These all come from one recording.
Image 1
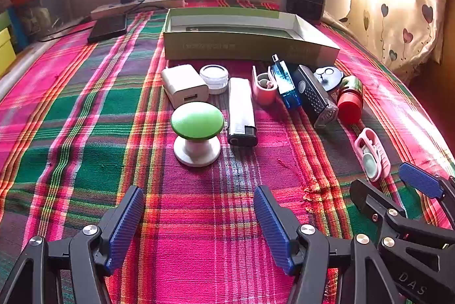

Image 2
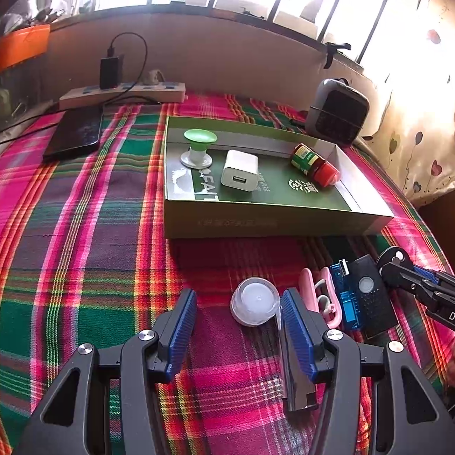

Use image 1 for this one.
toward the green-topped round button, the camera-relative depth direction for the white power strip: closer
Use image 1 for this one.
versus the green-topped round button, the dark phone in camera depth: farther
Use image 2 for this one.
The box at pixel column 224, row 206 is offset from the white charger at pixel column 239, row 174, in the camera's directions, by 0 inches left, 1 inch down and 2 inches back.
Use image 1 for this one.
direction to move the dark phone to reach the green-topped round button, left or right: right
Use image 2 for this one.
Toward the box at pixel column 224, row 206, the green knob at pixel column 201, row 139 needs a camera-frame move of 1 inch right, 3 inches down and 2 inches back.
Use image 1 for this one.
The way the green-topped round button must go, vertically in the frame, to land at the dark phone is up.
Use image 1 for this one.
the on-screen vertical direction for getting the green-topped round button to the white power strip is up
